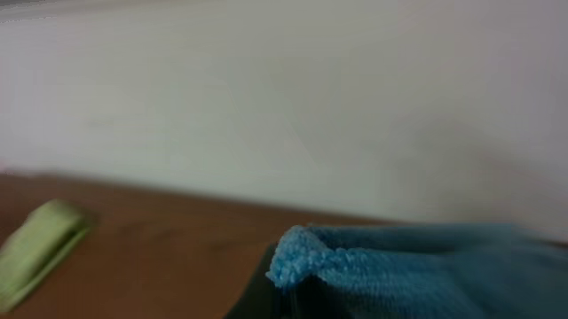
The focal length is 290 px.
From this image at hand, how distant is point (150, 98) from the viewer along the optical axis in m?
0.455

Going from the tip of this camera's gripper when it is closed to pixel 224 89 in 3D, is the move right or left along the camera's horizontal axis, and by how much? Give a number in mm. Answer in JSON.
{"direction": "left", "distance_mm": 78}

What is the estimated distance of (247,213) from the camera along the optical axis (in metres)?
0.529

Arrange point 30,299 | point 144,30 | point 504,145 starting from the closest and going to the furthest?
point 504,145 → point 144,30 → point 30,299

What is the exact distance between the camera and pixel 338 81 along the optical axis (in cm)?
33.3

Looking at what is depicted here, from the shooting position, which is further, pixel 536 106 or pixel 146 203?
pixel 146 203

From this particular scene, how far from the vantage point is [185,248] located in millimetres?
500

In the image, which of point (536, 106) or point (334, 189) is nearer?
point (536, 106)

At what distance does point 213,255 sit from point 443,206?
36.8 centimetres

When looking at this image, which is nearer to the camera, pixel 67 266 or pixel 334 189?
pixel 334 189

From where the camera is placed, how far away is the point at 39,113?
0.591 metres

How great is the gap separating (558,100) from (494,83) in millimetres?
60

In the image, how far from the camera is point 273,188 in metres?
0.516

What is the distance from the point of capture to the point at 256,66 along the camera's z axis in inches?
13.98

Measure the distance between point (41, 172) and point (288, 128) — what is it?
0.722 meters

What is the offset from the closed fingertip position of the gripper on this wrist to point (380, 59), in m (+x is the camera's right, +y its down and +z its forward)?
(0.104, -0.139, 0.207)

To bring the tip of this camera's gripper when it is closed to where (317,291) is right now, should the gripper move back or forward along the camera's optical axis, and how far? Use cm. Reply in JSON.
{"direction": "back", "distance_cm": 3.3}

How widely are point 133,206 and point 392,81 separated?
1.782ft

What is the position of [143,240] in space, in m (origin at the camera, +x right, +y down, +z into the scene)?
(-0.255, 0.152, 0.529)

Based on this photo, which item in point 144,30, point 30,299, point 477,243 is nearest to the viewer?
point 144,30

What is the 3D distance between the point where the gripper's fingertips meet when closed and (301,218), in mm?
412

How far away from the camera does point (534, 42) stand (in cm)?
25.0

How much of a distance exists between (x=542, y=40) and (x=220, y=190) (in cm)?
50.3

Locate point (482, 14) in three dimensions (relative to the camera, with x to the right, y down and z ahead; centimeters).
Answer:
(17.5, -12.5, 24.8)

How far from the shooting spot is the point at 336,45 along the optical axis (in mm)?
306

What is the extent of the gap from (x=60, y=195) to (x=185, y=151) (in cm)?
37.7

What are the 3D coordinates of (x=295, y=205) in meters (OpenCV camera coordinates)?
(0.026, 0.085, 0.522)
